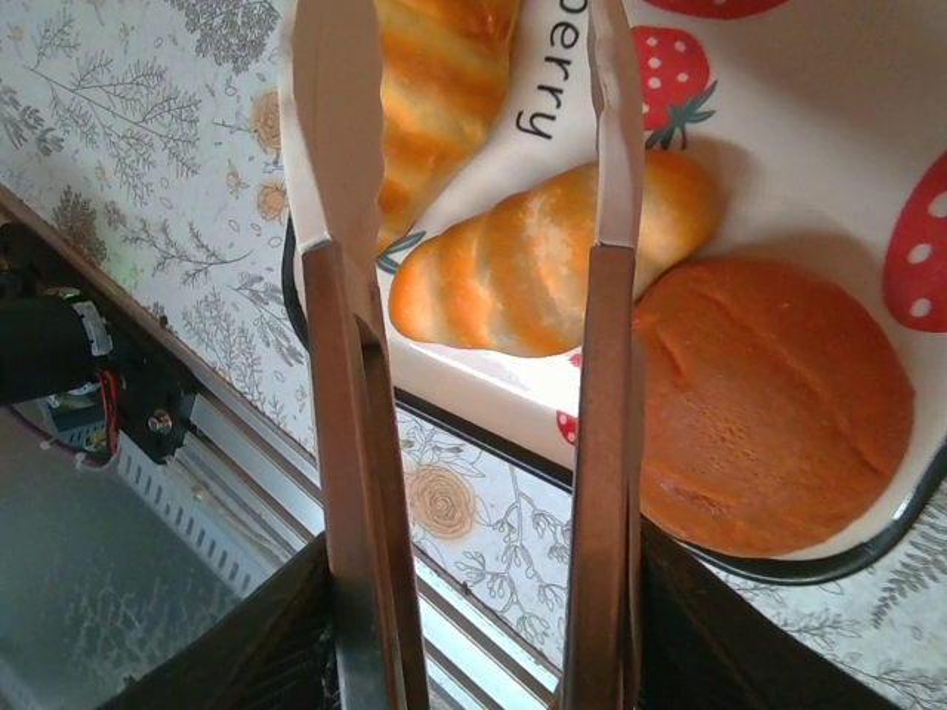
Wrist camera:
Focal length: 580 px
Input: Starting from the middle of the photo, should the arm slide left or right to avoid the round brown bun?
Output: left
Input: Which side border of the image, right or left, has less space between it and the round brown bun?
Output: right
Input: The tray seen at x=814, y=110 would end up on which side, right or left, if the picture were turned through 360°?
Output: right
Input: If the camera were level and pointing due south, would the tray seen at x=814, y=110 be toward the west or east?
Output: west
